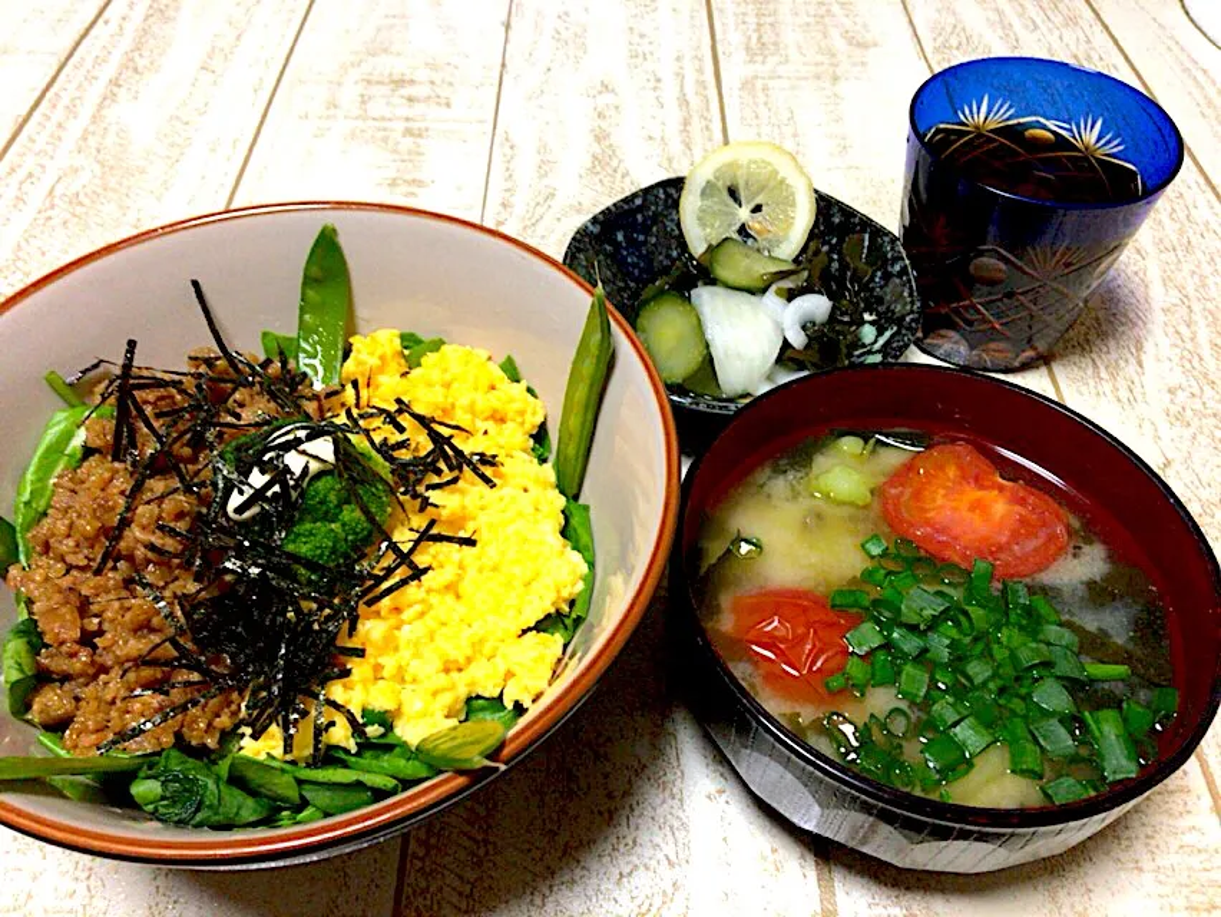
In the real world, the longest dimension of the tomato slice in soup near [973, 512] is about 0.045m.
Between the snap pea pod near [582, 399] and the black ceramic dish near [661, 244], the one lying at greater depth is the black ceramic dish.
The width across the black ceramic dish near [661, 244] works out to 0.097m.
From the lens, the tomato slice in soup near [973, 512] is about 0.330m away.
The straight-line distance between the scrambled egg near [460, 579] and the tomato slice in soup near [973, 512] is 0.122m.
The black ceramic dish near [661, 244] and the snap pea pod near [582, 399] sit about 0.103m from each other.
